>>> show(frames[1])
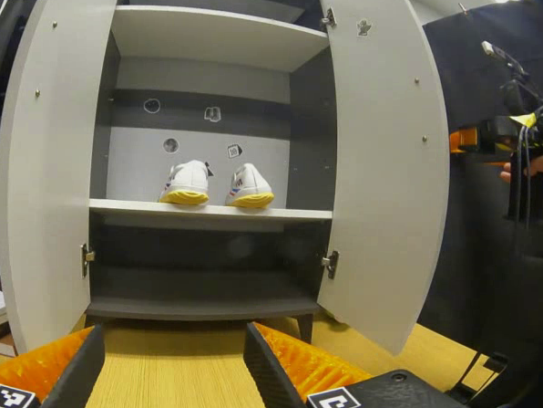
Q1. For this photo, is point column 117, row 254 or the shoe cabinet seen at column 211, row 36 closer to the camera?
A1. The shoe cabinet seen at column 211, row 36

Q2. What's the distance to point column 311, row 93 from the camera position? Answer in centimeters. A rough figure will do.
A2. 65 centimetres

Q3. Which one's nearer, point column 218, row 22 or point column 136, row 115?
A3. Point column 218, row 22

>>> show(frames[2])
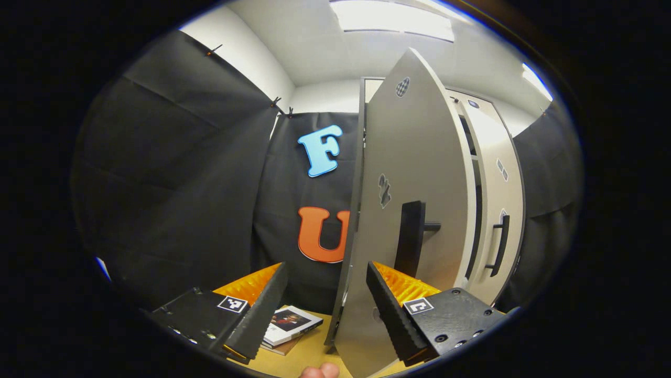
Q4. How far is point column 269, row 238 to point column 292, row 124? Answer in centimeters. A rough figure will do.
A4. 78 centimetres

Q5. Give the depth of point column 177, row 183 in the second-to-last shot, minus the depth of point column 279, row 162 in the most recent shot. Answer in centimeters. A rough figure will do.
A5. -44 centimetres

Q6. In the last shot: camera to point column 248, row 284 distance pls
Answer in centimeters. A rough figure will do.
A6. 9 centimetres

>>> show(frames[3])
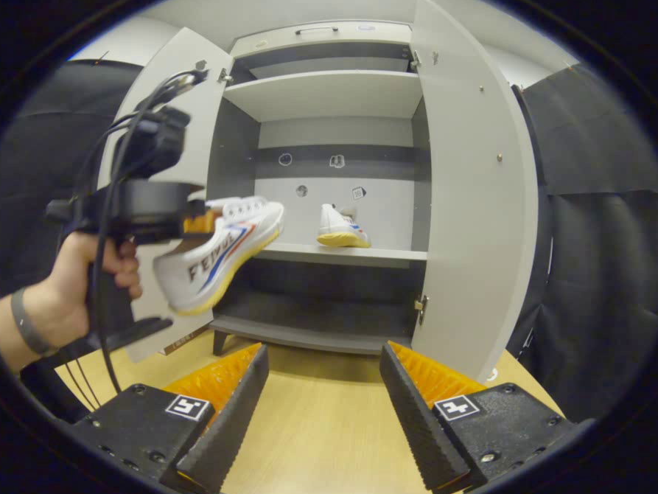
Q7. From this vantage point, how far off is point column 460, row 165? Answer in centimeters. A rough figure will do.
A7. 25 centimetres

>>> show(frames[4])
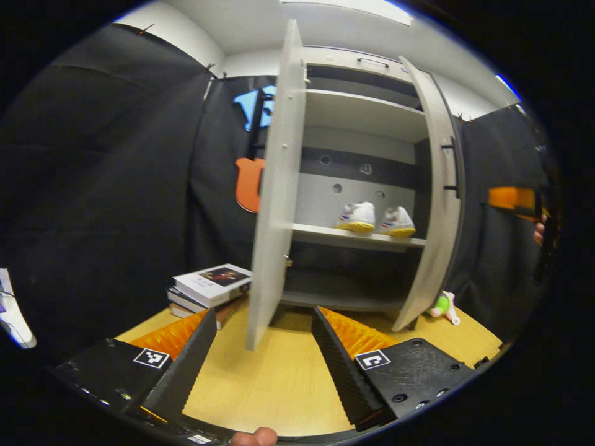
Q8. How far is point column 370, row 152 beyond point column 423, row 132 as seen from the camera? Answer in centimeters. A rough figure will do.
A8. 16 centimetres

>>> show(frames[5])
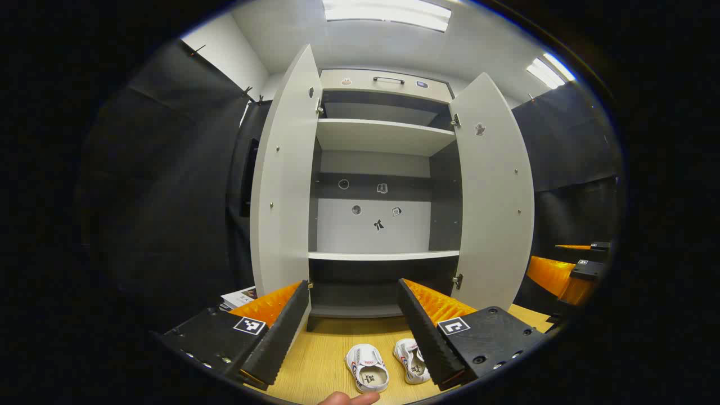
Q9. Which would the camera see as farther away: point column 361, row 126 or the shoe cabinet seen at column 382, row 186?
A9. The shoe cabinet seen at column 382, row 186

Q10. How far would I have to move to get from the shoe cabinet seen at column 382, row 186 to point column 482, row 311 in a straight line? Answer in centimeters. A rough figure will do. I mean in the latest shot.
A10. 67 centimetres

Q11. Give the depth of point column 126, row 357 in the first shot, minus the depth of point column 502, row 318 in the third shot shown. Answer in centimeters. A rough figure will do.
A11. 27 centimetres

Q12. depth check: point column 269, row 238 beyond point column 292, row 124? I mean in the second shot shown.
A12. No

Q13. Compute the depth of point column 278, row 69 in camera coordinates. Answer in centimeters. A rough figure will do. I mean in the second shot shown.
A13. 129 centimetres

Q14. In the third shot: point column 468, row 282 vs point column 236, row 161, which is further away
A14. Point column 236, row 161

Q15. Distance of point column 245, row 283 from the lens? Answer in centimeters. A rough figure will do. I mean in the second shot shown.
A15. 9 centimetres

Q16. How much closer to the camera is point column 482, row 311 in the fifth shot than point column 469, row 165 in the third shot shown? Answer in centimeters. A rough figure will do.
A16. 15 centimetres

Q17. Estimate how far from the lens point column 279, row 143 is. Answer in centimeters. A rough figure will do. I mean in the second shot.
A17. 91 centimetres

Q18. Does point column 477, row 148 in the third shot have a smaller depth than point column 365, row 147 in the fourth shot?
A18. Yes

